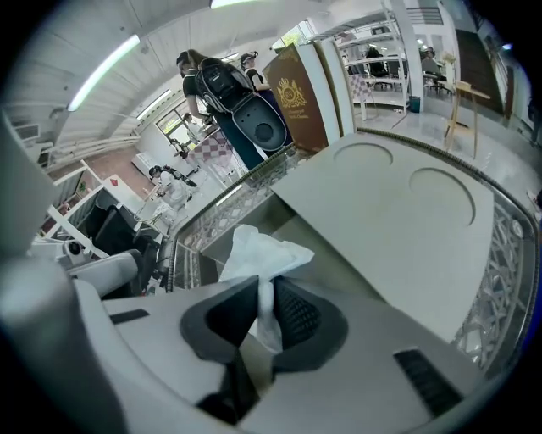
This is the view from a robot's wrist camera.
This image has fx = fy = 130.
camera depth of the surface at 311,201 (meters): 0.14
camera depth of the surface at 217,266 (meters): 0.20
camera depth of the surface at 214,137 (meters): 1.23
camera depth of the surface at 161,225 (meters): 2.08
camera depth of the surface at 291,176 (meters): 0.18
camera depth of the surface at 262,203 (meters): 0.19
